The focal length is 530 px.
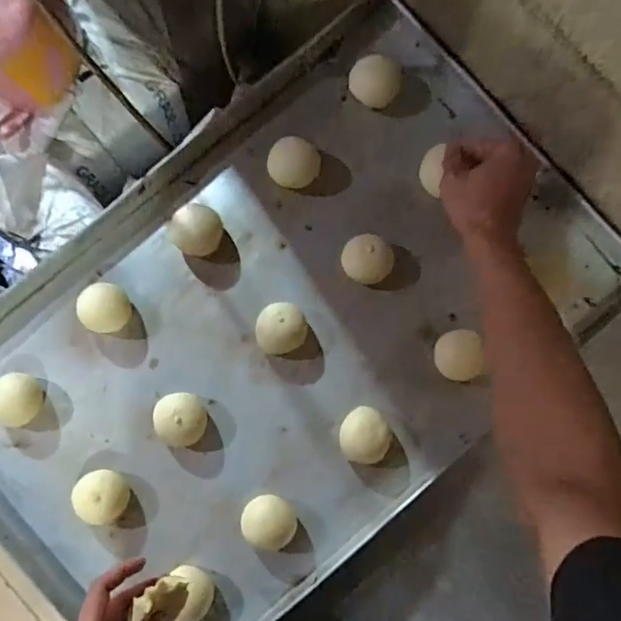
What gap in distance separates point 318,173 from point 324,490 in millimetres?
349

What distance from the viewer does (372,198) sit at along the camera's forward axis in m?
0.63

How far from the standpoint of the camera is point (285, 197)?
613mm

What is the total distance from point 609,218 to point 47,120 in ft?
2.57

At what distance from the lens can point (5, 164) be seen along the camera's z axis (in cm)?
71.9

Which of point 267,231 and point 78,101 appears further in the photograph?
point 78,101

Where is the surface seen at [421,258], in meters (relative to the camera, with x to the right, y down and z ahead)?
(0.118, -0.053, 0.598)

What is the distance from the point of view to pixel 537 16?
52.6 cm

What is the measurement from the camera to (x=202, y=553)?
53.9cm

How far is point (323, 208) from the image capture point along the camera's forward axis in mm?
616

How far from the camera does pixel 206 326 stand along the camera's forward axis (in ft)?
1.92

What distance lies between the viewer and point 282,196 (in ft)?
2.01

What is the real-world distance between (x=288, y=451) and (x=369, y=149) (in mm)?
359

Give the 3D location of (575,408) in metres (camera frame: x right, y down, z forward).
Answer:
(0.191, 0.073, 0.390)

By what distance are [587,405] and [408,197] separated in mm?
332

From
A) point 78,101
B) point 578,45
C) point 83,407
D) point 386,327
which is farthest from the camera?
point 78,101

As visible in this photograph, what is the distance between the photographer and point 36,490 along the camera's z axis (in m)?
0.55

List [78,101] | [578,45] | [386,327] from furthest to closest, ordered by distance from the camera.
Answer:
[78,101], [386,327], [578,45]

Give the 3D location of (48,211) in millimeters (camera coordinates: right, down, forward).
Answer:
(-375, -137, 759)

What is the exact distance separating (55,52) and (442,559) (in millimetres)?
869

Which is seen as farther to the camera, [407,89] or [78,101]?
[78,101]

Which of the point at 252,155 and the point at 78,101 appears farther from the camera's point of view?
the point at 78,101

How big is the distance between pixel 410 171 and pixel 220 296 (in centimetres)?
27.0
